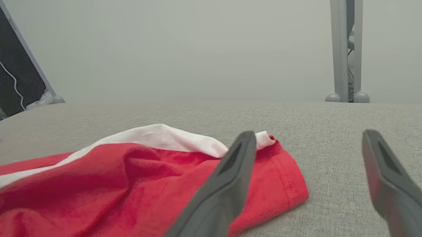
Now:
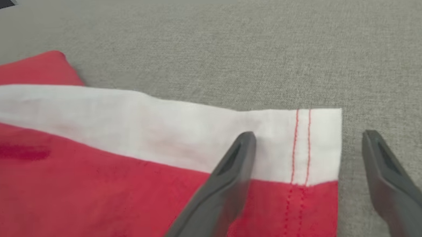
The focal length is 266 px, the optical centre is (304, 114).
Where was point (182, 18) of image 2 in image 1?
[238, 130]
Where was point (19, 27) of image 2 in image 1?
[97, 125]
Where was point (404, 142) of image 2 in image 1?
hidden
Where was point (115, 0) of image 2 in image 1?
[178, 111]
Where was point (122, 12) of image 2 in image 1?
[188, 121]
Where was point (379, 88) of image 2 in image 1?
hidden
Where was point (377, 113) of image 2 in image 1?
hidden
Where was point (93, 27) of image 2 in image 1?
hidden
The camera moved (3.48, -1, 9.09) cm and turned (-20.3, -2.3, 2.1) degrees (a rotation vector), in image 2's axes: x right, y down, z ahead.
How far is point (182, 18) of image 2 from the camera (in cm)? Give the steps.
Same point in image 1: (238, 130)
Lens distortion: small
Corrected for the turn = (238, 130) rotated by (20.3, 2.3, -2.1) degrees = (246, 36)
Parallax in x = 246 - 182 = 64 px
Pixels from centre = 246 - 304 = -58 px
Depth = (focal length × move right - pixels from centre × move ahead) / parallax = (266 × 3.48 - (-58) × 9.09) / 64 = (925.68 - (-527.22)) / 64 = 1452.9 / 64 = 22.7 cm
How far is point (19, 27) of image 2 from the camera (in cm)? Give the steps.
Same point in image 1: (97, 125)
Lens distortion: too large to triangulate
Depth ≈ 28.6 cm
